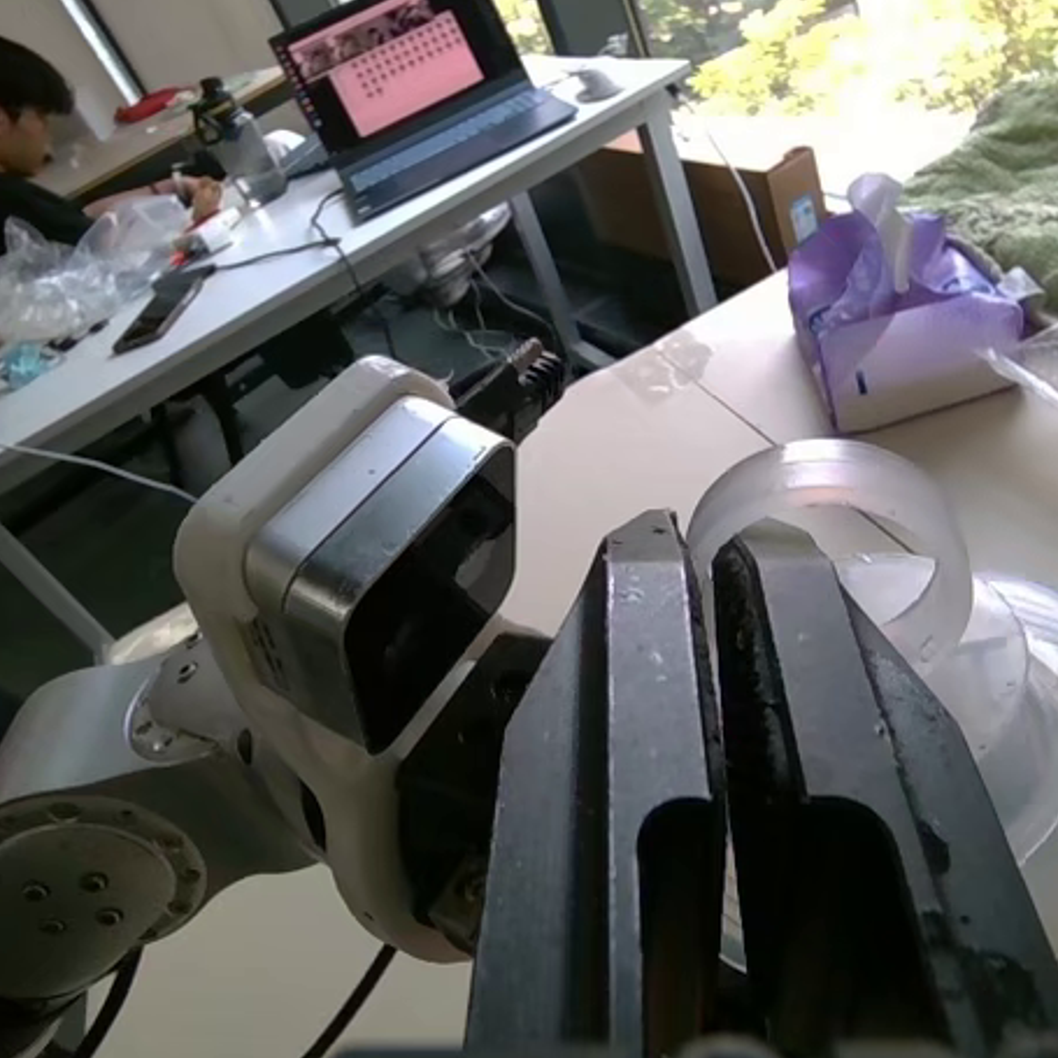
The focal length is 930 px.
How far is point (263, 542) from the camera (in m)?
0.122
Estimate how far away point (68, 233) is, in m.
1.606
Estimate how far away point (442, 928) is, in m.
0.168
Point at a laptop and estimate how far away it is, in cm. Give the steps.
Position in the image: (412, 87)
Edges: (315, 131), (509, 36)
Size in pixels = √((509 − 315)² + (131 − 36)²) = 216 px
Real size ≈ 33.0 cm
Depth = focal length × real size ÷ size in pixels = 930 × 33.0 ÷ 216 = 142.1 cm
